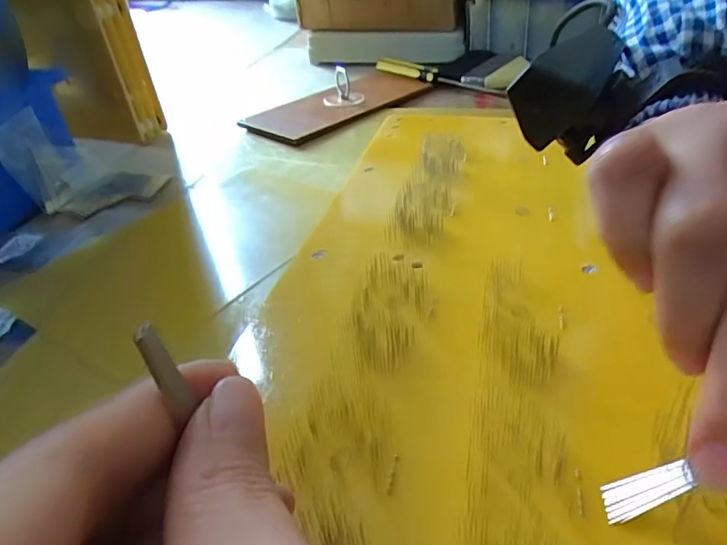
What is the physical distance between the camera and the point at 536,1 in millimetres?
565

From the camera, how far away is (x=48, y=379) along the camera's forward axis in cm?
26.1

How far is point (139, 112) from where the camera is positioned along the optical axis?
1.575ft

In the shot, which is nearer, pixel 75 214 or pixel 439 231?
pixel 439 231

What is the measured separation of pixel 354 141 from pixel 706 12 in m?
0.285

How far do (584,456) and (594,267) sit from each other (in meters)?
0.095

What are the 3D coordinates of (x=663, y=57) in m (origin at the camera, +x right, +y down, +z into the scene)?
(0.134, -0.096, 0.214)

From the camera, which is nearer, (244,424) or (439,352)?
(244,424)

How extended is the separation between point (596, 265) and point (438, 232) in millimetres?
72

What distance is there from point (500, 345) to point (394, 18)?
0.601 m

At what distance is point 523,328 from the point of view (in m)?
0.177

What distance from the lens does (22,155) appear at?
1.237ft

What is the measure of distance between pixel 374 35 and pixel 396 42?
0.027m

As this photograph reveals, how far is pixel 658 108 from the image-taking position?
0.628 feet

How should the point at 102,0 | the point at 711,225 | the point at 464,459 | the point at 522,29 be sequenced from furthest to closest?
1. the point at 522,29
2. the point at 102,0
3. the point at 464,459
4. the point at 711,225

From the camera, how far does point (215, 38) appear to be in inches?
38.04

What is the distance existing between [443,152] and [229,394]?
9.23 inches

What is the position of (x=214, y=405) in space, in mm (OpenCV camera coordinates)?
(-29, 26, 106)

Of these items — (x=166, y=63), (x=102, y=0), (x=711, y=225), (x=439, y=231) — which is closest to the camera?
(x=711, y=225)

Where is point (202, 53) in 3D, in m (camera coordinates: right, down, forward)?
(-0.290, -0.404, 1.001)

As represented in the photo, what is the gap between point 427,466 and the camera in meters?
0.137

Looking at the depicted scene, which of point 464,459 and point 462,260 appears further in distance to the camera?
point 462,260

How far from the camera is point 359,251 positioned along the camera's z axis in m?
0.226
